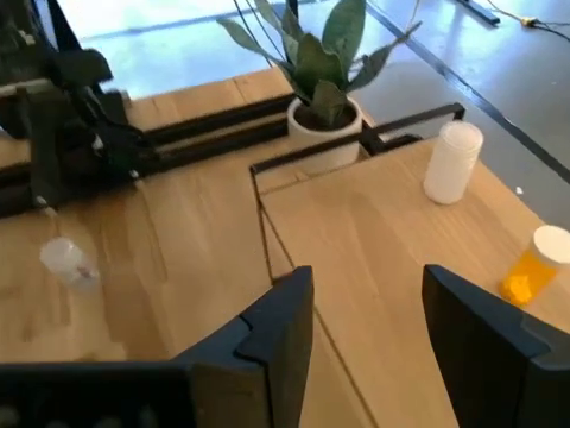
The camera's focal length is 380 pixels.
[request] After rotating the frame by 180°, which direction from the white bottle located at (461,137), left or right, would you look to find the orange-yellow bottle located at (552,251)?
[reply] Left
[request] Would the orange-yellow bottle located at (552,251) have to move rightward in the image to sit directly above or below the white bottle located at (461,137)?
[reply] No
